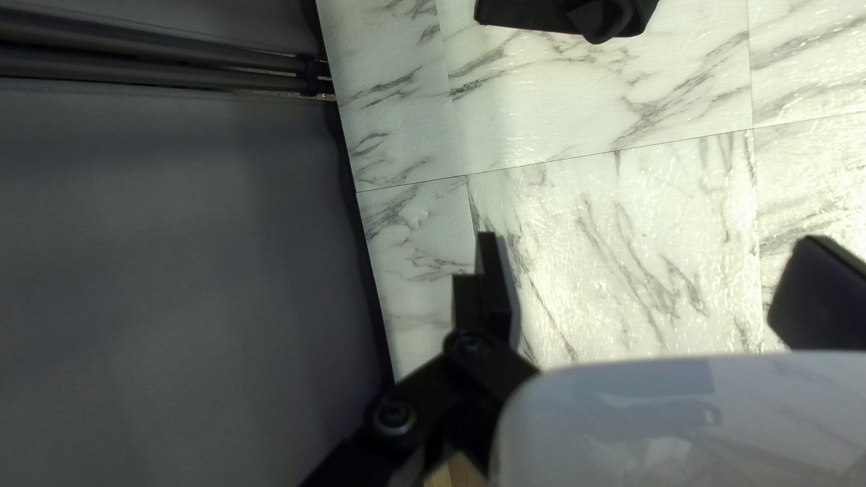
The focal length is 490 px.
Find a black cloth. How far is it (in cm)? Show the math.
Location: (600, 19)
Edges: (478, 21), (647, 21)
Apparent size = 647 − 478 = 169 px
Real size ≈ 17.8 cm
Depth = focal length × real size ÷ apparent size = 490 × 17.8 ÷ 169 = 51.6 cm
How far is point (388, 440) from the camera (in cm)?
8.8
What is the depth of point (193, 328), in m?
0.444
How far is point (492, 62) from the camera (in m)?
0.560
